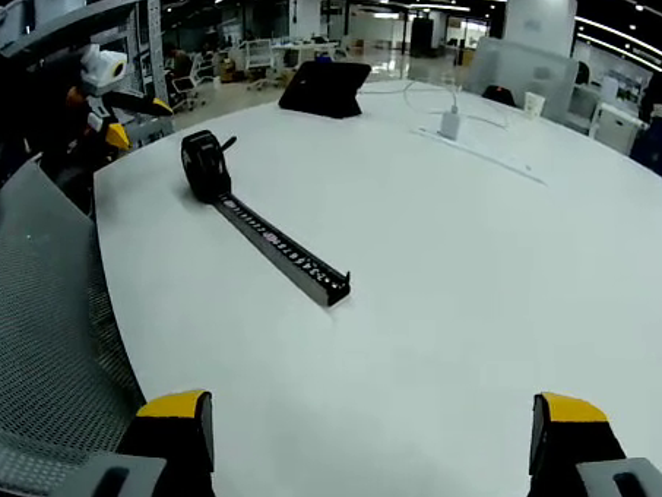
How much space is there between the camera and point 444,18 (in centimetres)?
439.1

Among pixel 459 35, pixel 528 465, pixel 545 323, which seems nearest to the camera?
pixel 528 465

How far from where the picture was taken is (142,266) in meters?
0.300

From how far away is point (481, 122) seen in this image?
60.5cm

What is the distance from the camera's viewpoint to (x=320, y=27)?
506.5 cm

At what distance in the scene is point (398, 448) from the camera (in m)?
0.158

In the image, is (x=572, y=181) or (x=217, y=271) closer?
(x=217, y=271)

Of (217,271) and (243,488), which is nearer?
(243,488)

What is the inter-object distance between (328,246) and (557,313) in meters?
0.226

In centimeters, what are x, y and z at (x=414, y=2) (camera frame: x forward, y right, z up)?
(453.2, 144.8, 488.9)

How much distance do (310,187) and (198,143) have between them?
0.164m

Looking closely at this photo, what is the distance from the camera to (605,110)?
4.188 ft

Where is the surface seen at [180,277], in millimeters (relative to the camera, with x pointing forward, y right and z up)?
(283, -151, -28)

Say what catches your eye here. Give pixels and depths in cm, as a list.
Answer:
- blade (284, 253): 28.8 cm
- case (205, 161): 36.9 cm

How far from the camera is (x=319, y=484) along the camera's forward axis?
144 mm

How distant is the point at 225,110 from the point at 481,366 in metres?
3.657

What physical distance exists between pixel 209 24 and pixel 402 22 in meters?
3.688

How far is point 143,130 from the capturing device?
3.632 feet
